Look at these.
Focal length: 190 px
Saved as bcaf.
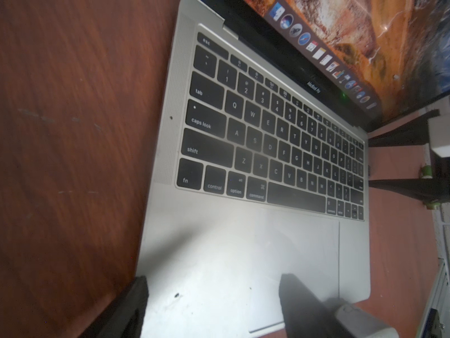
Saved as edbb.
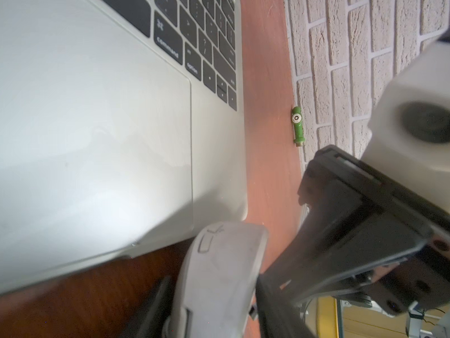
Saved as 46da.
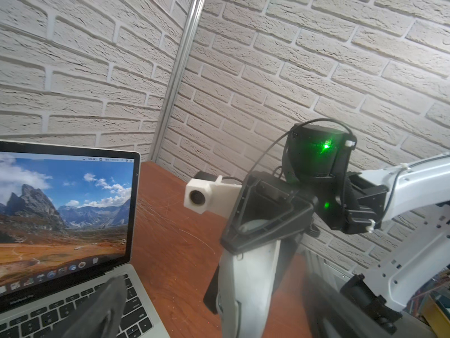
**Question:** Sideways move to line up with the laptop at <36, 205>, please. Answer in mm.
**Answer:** Left by 239 mm.

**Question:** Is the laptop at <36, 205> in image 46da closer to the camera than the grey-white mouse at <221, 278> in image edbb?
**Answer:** No.

